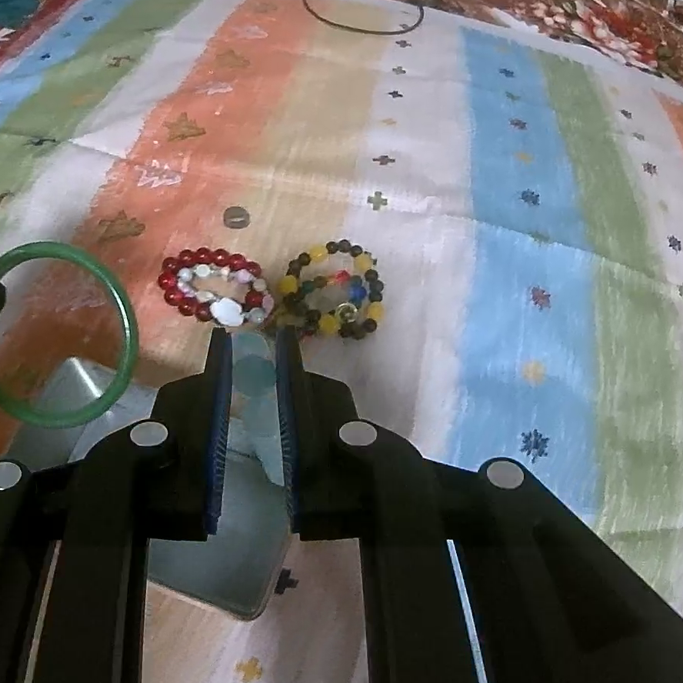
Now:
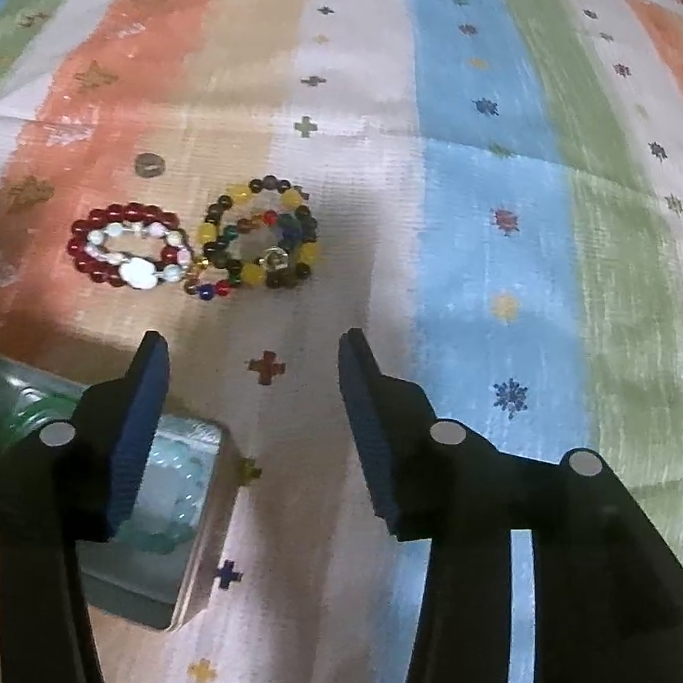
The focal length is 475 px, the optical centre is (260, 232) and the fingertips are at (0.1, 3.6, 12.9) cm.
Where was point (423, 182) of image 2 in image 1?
[474, 260]
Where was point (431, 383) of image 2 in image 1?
[470, 429]
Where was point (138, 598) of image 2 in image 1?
[196, 599]
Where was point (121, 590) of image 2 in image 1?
[181, 590]
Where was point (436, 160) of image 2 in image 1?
[486, 241]
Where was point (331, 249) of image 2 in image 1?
[393, 309]
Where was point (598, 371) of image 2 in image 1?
[607, 430]
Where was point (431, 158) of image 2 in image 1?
[481, 240]
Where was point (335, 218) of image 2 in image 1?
[398, 284]
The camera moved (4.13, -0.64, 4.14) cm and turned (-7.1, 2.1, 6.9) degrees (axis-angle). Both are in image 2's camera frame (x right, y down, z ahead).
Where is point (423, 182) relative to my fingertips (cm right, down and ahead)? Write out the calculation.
In image 1: (474, 260)
Lens distortion: too large to triangulate
Depth by eye ≈ 29.5 cm
Right of the camera ≈ 10.6 cm
Down from the camera ≈ -3.2 cm
From the fingertips = (right, down, depth) − fingertips = (10.6, -3.2, 29.5) − (0.1, 3.6, 12.9) = (10.5, -6.8, 16.6) cm
Would the fingertips close on that exact spot? no
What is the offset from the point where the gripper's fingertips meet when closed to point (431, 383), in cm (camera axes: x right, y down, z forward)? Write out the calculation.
In image 1: (470, 429)
Lens distortion: too large to triangulate
Depth by eye ≈ 23.1 cm
Right of the camera ≈ 9.1 cm
Down from the camera ≈ 8.0 cm
From the fingertips = (right, down, depth) − fingertips = (9.1, 8.0, 23.1) − (0.1, 3.6, 12.9) = (9.0, 4.4, 10.2) cm
Would the fingertips close on that exact spot? no
